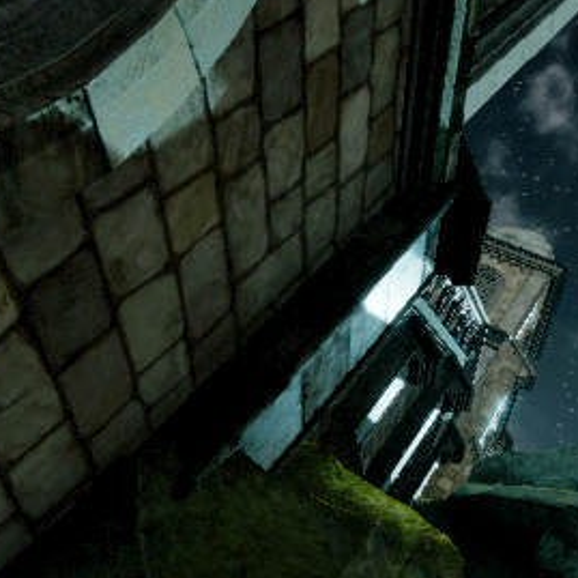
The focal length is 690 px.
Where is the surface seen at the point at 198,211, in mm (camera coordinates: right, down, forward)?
(-362, -319, 3058)

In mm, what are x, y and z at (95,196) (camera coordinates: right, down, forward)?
(-653, -311, 2556)

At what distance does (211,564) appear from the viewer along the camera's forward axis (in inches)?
114

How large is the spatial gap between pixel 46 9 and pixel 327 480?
353 centimetres

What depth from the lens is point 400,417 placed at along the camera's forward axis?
43.8 ft

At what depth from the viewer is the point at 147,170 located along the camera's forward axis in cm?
270

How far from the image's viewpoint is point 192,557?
288 centimetres

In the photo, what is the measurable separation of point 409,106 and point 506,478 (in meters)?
12.4

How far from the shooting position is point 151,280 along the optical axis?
2964mm

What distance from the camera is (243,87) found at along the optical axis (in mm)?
2986

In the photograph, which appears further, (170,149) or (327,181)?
(327,181)

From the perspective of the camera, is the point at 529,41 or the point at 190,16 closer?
the point at 190,16

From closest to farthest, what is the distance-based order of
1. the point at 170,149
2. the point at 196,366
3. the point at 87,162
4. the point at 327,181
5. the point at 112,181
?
the point at 87,162, the point at 112,181, the point at 170,149, the point at 196,366, the point at 327,181

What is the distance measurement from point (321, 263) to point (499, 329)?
2103 cm

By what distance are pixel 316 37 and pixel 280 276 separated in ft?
4.11

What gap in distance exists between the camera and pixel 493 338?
2407 centimetres

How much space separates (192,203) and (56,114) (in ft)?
2.87

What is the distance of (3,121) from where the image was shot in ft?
6.60

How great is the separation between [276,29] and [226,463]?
6.58ft

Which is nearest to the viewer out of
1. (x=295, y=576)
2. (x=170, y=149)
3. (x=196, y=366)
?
(x=170, y=149)

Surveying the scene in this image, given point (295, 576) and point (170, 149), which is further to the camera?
point (295, 576)

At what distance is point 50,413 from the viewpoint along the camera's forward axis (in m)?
2.77

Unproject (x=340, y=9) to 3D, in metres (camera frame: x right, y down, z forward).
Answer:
(0.27, -1.32, 3.38)
